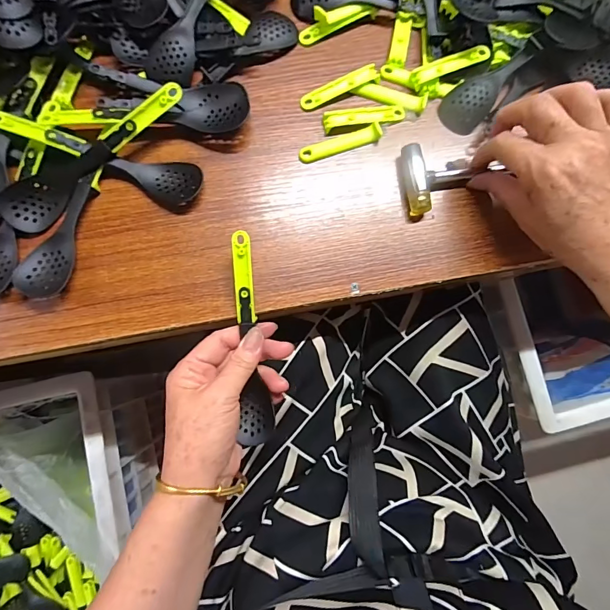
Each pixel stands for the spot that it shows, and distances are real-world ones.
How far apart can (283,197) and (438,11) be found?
22.8 centimetres

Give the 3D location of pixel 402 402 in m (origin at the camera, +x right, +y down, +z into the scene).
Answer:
(0.106, 0.106, 0.421)

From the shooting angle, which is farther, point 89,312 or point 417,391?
point 417,391

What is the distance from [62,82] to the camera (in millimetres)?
344

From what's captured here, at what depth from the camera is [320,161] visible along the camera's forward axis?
353mm

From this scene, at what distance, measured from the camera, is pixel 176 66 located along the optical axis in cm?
34.3

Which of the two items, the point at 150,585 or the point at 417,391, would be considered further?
the point at 417,391

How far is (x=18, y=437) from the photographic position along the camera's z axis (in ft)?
1.74

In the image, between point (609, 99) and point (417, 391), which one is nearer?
point (609, 99)

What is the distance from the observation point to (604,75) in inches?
14.10

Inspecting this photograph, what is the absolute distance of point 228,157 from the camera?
0.35m

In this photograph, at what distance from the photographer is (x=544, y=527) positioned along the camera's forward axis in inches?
15.30

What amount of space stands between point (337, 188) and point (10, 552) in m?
0.72

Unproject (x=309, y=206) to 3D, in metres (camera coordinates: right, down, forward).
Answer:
(0.004, -0.089, 0.348)

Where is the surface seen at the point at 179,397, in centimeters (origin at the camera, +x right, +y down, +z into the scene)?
(-9.5, 7.0, 29.5)

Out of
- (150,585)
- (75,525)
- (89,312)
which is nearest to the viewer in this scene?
(150,585)

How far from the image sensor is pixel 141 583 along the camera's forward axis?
261 millimetres

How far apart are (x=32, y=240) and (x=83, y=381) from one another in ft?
0.83

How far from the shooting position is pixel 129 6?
0.35 metres

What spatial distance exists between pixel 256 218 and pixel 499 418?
1.101 feet

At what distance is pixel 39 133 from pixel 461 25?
15.23 inches

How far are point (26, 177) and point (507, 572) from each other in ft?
1.72

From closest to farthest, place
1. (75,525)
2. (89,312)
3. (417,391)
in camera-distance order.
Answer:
(89,312)
(417,391)
(75,525)
